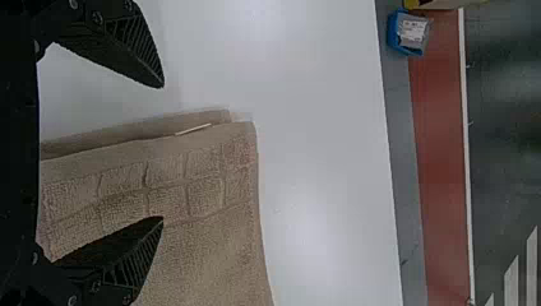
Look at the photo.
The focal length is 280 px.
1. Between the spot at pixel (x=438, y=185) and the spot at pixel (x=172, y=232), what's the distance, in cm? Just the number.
249.5
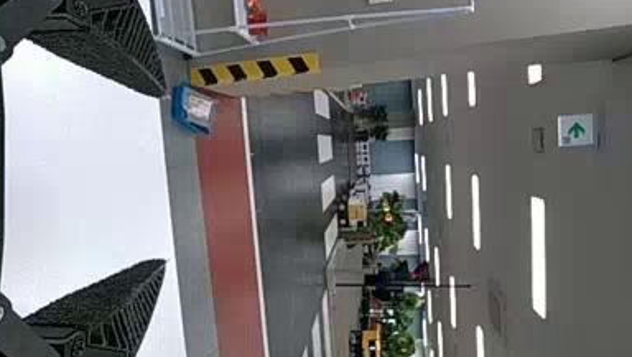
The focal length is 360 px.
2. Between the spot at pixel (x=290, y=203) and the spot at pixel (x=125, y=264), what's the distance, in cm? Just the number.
407.9
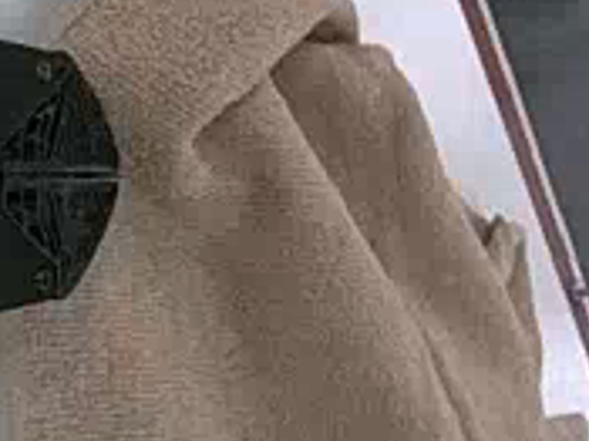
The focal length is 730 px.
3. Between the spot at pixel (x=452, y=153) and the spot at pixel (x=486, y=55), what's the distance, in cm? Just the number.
261.3
